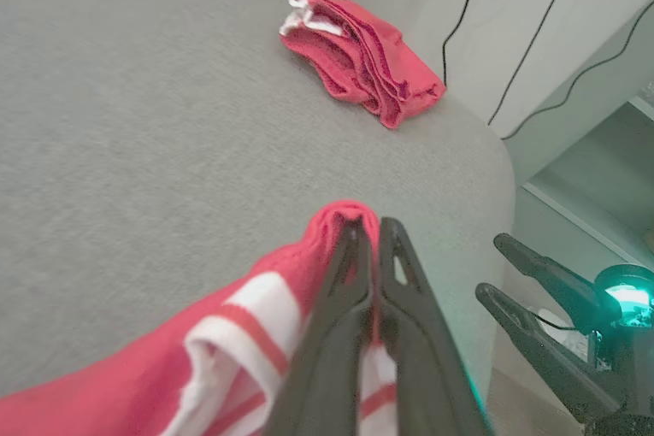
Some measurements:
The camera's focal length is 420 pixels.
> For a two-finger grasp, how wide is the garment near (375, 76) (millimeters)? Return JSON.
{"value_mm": 90}
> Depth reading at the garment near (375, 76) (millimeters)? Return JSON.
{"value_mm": 387}
